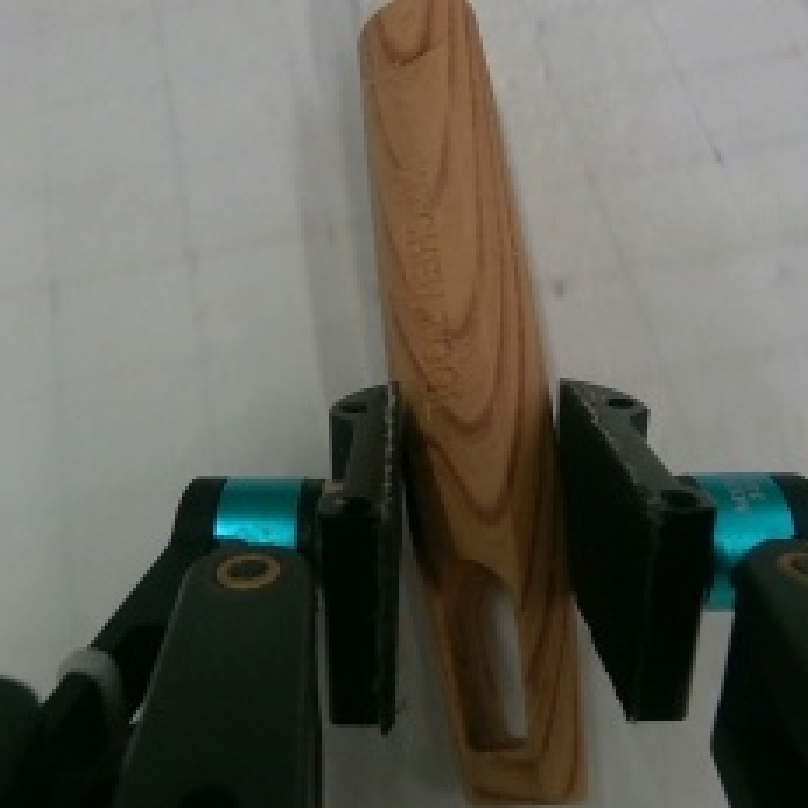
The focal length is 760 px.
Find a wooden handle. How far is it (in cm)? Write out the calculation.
Position in the image: (449, 253)
Edge pixels: (410, 410), (548, 391)
Size in the image = sqrt((548 - 410)**2 + (410 - 391)**2) = 139 px
Actual size ~ 1.7 cm
Depth = focal length * actual size / size in the image = 760 * 1.7 / 139 = 9.3 cm
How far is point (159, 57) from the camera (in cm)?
14.5
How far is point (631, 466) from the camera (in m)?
0.073
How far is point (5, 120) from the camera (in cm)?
14.0
